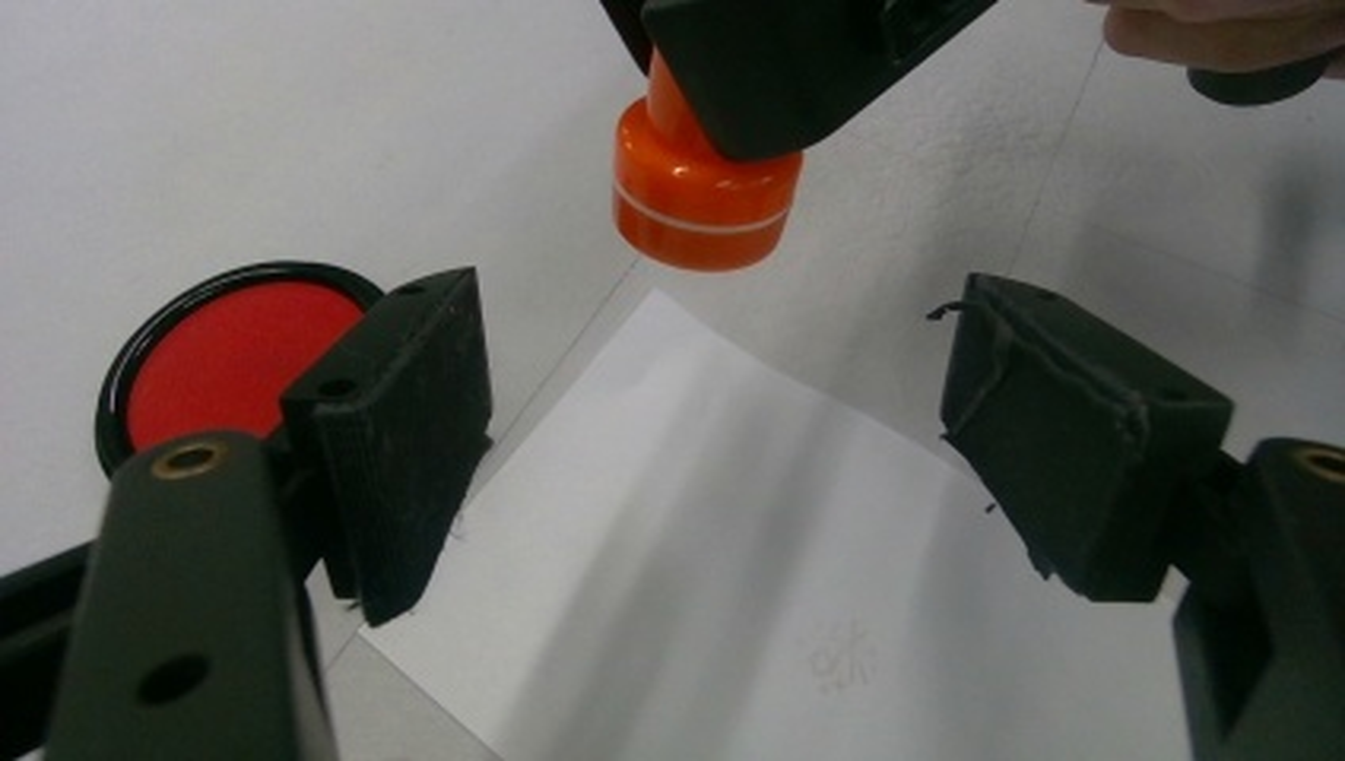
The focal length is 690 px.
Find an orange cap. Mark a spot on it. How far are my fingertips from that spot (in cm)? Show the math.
Where the fingertips would meet: pixel (703, 351), depth ≈ 10.8 cm
Orange cap: pixel (699, 201), depth ≈ 8.8 cm
Forward = object depth - fingertip depth = 8.8 - 10.8 = -2.0 cm
Right of the fingertips ≈ -0.1 cm
Down from the fingertips ≈ -1.8 cm
Distance = √(forward² + right² + down²) = √((-2.0)² + (-0.1)² + (-1.8)²) = 2.7 cm
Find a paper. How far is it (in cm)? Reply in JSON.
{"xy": [734, 585], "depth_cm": 14.8}
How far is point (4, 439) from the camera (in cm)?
16.2
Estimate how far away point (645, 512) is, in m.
0.156
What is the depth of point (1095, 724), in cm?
13.5
